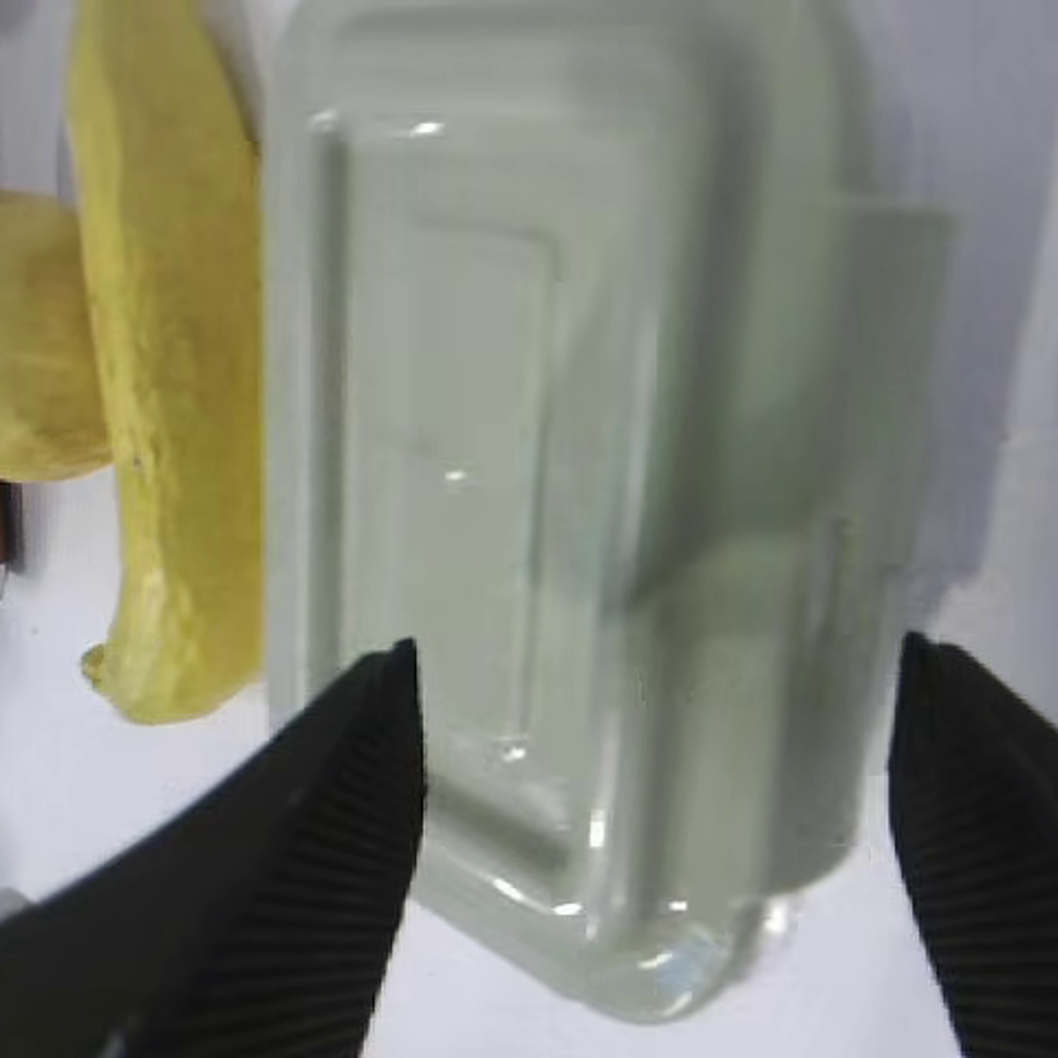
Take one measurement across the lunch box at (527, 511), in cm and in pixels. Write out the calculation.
Physical span ≈ 10.6 cm
Edges: (270, 511), (920, 511)
Span in pixels = 920 − 270 = 650 px
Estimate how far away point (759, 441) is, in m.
0.122
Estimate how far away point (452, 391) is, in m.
0.147
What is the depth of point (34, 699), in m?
0.390
